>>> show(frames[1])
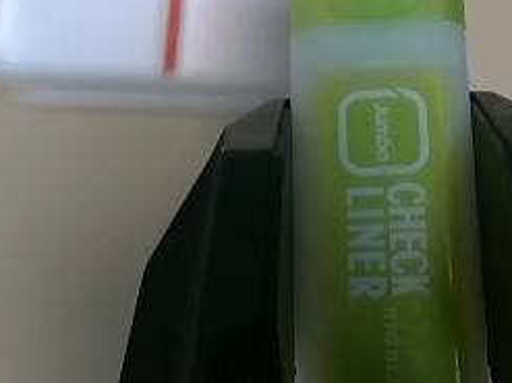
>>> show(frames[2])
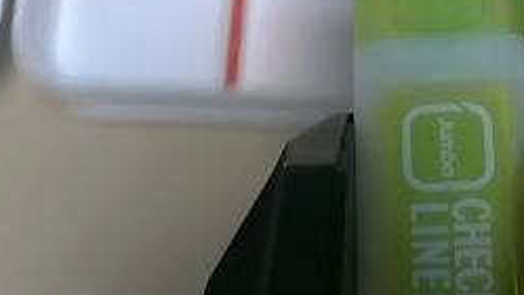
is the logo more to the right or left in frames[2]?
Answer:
right
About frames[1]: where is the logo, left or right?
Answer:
right
